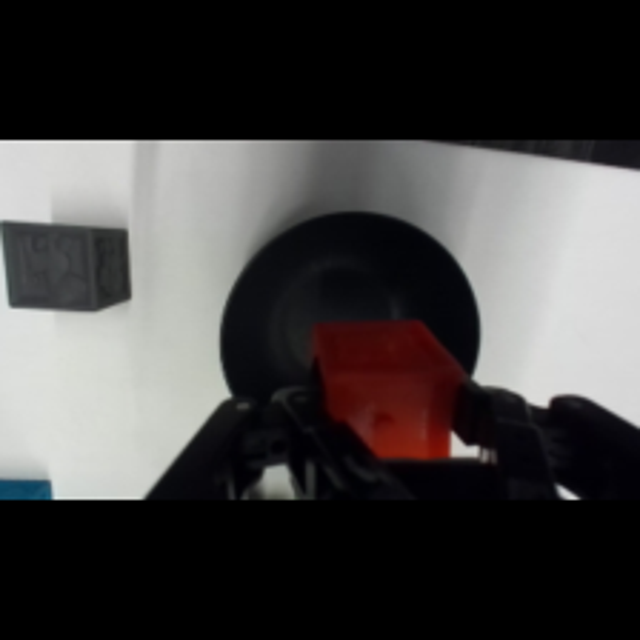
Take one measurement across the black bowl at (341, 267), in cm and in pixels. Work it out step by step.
Actual size ≈ 16.1 cm
Edge pixels: (226, 316), (467, 285)
Size in the image = √((467 − 226)² + (316 − 285)²) = 243 px
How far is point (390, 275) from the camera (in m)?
0.28
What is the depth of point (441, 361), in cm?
13.5
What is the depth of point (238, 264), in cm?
27.4
